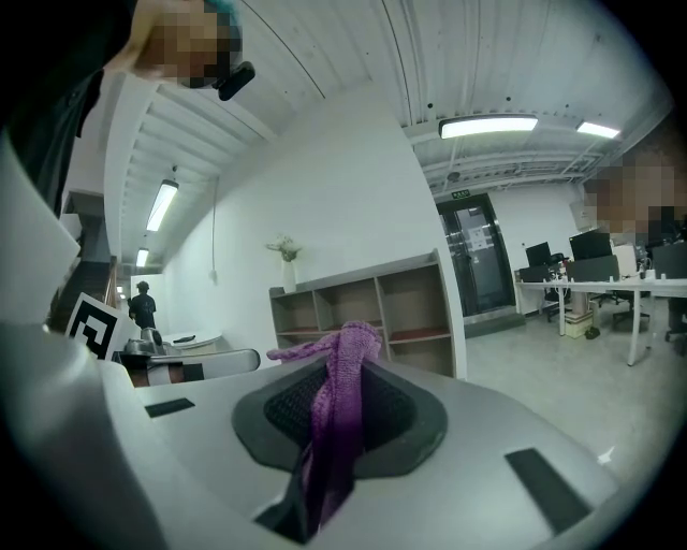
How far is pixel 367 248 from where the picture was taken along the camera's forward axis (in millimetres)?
789

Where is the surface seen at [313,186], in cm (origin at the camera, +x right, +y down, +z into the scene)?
(-19.2, -56.3, 93.0)

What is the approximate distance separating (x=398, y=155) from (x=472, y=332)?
3.266m

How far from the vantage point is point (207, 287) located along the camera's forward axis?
4.735 ft

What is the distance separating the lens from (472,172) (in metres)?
2.126

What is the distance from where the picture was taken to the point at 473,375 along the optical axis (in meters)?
1.404

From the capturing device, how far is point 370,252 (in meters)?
0.782

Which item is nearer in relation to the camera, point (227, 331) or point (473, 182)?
point (227, 331)

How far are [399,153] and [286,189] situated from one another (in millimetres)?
770

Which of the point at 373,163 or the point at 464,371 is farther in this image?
the point at 373,163

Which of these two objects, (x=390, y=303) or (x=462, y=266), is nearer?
(x=390, y=303)

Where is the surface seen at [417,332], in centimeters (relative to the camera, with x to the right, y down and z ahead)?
(30.8, 24.0, 63.7)

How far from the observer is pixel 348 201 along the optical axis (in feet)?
2.744

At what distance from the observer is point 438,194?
251.1 centimetres

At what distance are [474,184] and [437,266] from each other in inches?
123.71

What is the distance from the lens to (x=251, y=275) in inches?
44.29

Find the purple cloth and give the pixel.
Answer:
[339,414]

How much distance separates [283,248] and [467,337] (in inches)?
131.85
